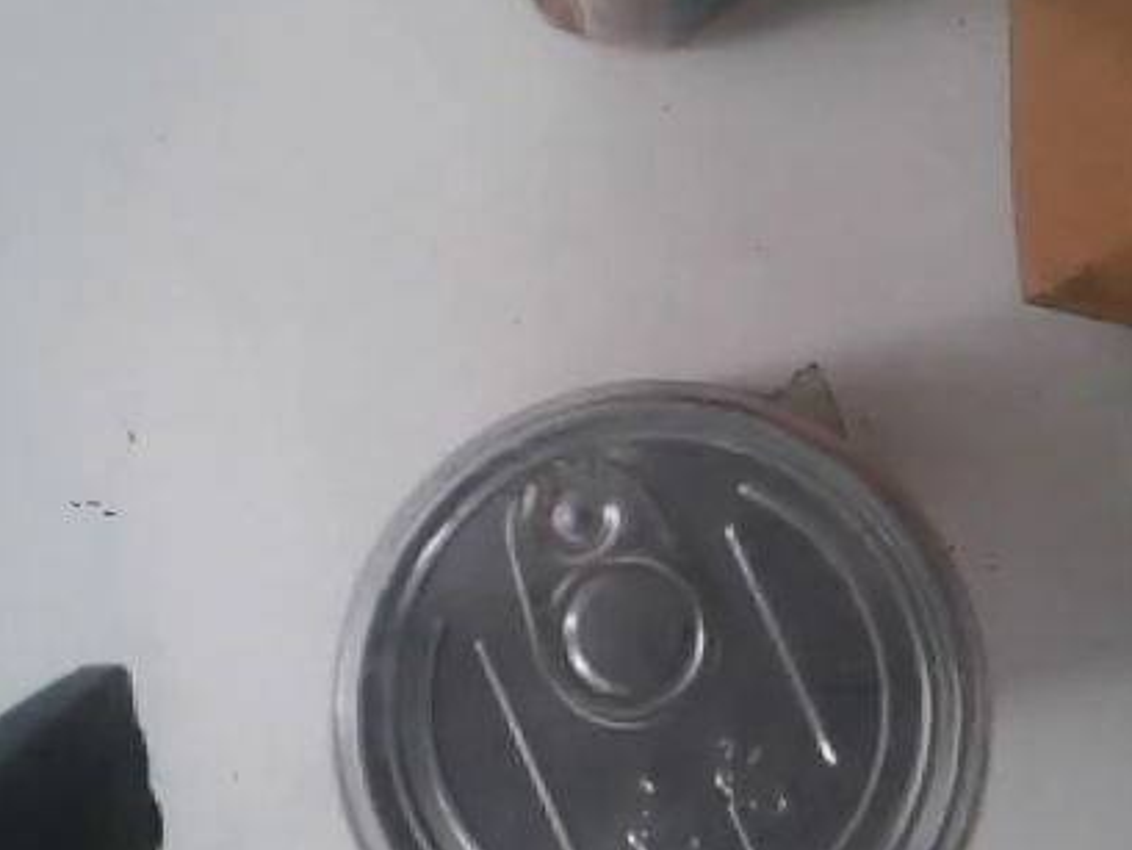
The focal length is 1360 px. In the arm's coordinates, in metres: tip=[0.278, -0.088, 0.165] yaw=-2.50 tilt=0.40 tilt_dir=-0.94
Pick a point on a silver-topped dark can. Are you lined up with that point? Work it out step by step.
Silver-topped dark can: pixel (660, 715)
Spot straight below the gripper: (668, 689)
Offset right in the picture ~ -0.001 m
Offset up in the picture ~ -0.003 m
Picture right, in the arm's axes = (cos(yaw), sin(yaw)) = (cos(-2.50), sin(-2.50)) = (-0.801, -0.598)
Picture up, in the arm's axes = (-sin(yaw), cos(yaw)) = (0.598, -0.801)
Move = offset right * picture right + offset up * picture up = -0.001 * (-0.801, -0.598) + (-0.003) * (0.598, -0.801) = (-0.001, 0.003) m
New position = tip + move = (0.278, -0.088) + (-0.001, 0.003) = (0.277, -0.085) m
Length of the move = sqrt((-0.001)**2 + 0.003**2) = 0.003 m
Lined up (within 0.02 m)? 0.003 < 0.02, so yes
